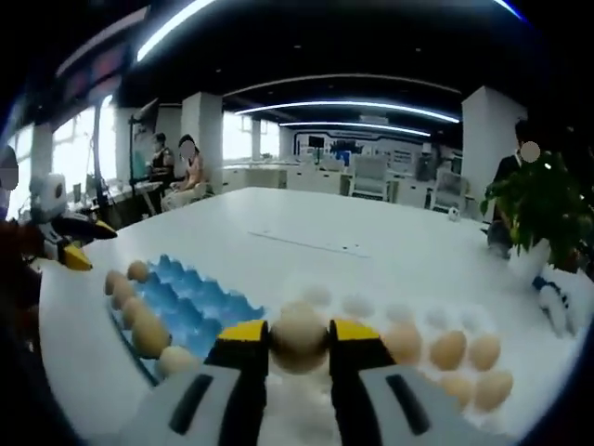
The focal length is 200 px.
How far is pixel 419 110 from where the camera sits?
3.348 metres

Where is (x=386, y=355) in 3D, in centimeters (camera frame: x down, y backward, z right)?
(5.2, -6.3, 3.6)

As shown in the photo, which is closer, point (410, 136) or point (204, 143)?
point (204, 143)

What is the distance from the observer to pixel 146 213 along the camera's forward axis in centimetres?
170.1

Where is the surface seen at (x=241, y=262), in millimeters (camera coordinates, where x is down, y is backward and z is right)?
(61, -351, -108)

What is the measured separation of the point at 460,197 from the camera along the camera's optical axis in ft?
6.236

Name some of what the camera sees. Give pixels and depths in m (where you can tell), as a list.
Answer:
- potted plant (543, 200)
- blue egg tray (200, 292): 0.226 m
- pale tan egg (299, 341): 0.098 m
- white tray (356, 305): 0.213 m

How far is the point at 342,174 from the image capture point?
246.2cm

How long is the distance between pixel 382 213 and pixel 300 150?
6.196m

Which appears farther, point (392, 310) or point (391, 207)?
point (391, 207)

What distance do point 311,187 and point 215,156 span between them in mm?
2744

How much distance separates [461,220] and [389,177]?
1.855 m

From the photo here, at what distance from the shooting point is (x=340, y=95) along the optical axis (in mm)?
3877

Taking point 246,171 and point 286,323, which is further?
point 246,171

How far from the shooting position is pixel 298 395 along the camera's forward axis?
10.8 cm

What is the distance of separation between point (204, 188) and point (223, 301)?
2207mm

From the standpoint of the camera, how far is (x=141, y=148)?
1222mm

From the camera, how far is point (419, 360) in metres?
0.122
